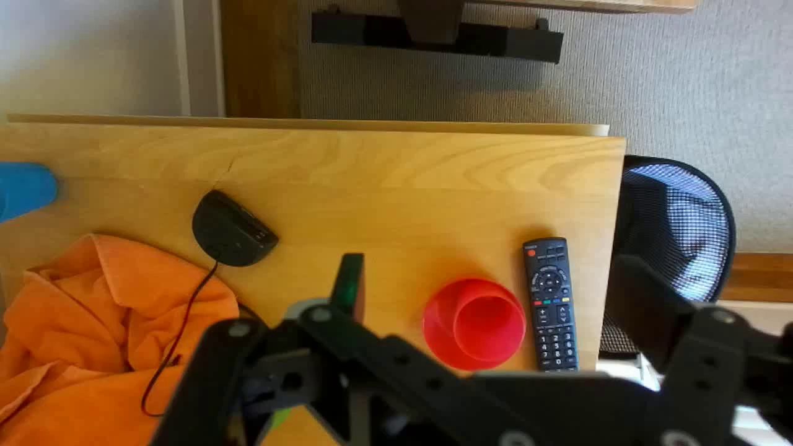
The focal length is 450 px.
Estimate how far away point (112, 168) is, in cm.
58.4
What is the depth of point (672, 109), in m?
1.204
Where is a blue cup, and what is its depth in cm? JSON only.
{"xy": [27, 188], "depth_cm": 53.9}
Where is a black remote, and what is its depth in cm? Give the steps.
Location: (552, 303)
Opposite edges: (531, 307), (572, 303)
Apparent size = √((572 − 531)² + (307 − 303)²) = 41 px
True size ≈ 4.8 cm
Distance = focal length × true size / apparent size = 450 × 4.8 / 41 = 52.7 cm
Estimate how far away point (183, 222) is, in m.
0.591
